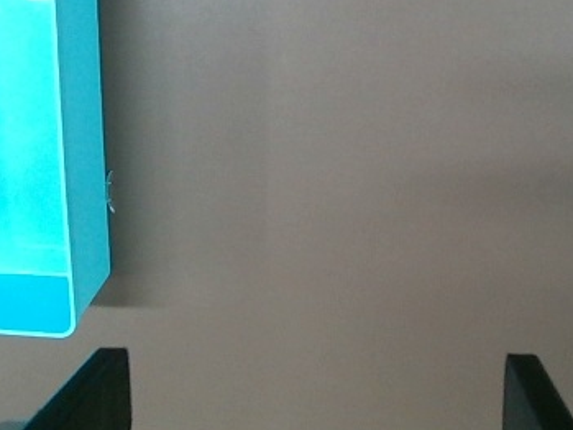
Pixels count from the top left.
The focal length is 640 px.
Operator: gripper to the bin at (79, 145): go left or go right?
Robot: left
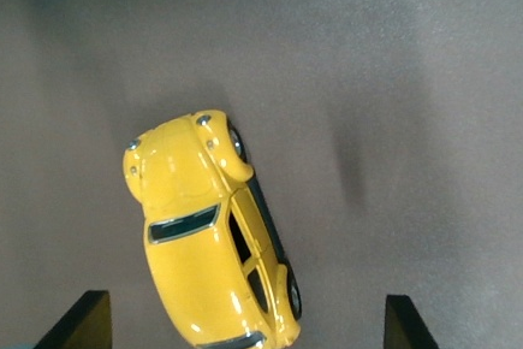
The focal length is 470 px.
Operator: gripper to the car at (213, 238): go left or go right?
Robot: left
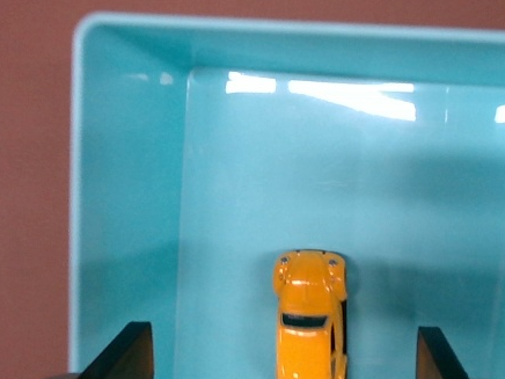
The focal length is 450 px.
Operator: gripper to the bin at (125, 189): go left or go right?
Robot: left
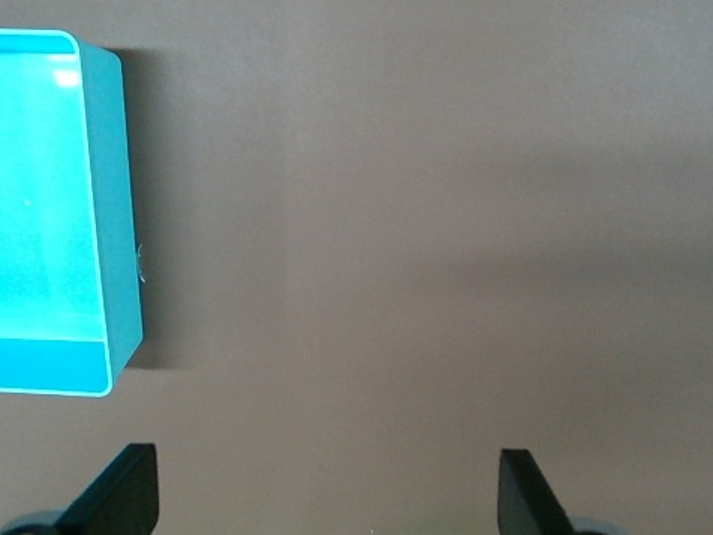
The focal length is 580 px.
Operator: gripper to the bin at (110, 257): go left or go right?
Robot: left
